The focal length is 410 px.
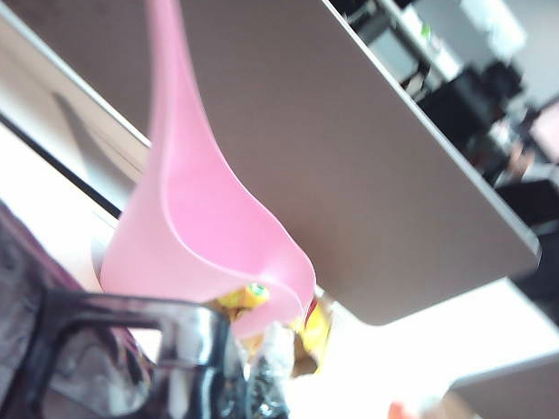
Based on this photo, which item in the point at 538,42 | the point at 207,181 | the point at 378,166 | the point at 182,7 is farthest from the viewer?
the point at 538,42

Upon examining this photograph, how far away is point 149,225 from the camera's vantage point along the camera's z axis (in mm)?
376

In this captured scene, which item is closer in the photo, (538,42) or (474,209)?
(474,209)

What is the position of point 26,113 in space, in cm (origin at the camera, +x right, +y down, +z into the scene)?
(-31.9, -12.1, 52.6)

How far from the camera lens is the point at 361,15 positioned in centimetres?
324.0

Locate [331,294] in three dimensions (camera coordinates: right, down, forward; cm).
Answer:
(9.1, 15.0, 72.8)

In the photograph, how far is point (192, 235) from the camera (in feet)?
1.51

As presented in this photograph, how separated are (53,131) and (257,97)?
27.0 cm

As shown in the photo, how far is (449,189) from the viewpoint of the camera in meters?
0.54

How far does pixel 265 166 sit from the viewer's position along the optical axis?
590 millimetres

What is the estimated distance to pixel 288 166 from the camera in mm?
580

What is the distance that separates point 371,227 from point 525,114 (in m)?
3.66

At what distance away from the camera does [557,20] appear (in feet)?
10.65

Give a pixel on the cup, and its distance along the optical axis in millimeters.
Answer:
(171,252), 372 millimeters

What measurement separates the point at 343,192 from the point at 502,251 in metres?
0.23

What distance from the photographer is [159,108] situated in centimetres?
36.0

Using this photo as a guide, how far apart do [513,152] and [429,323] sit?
2.57 meters

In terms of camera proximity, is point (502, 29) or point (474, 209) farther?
point (502, 29)
